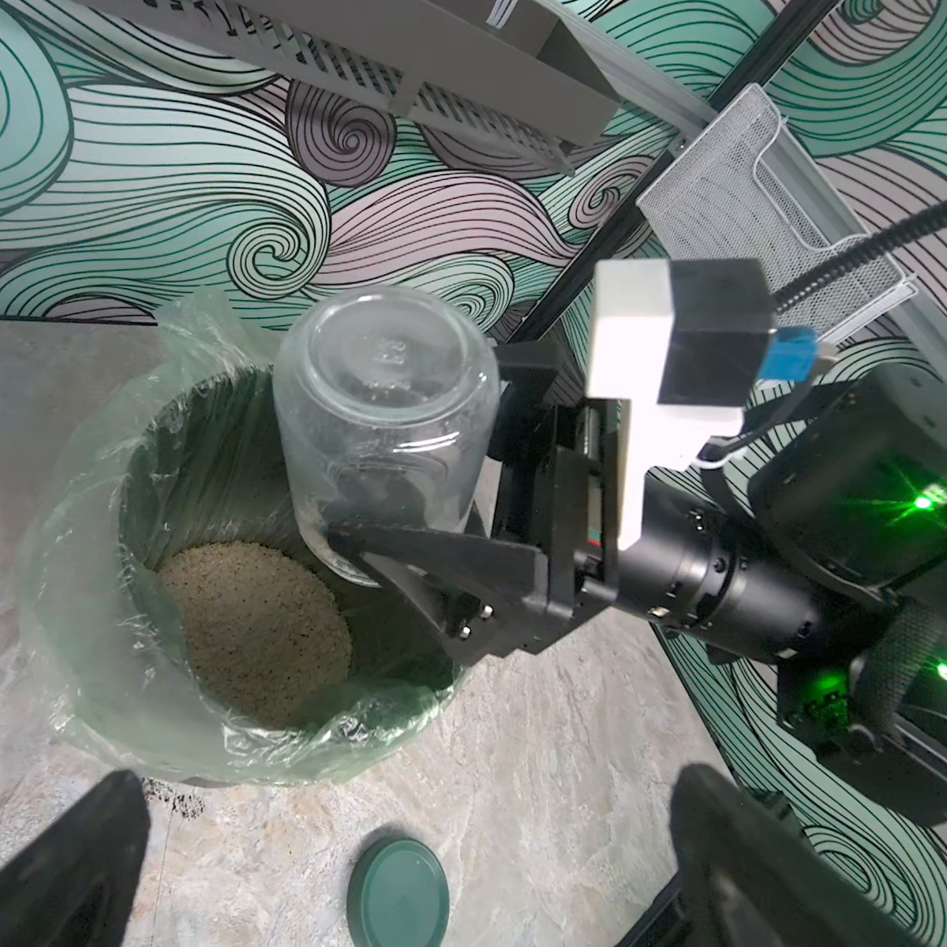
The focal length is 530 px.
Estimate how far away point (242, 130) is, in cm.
48.4
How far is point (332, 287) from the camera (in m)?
0.683
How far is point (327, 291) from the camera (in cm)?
68.3
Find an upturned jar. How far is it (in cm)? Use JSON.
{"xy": [385, 394], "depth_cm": 17.9}
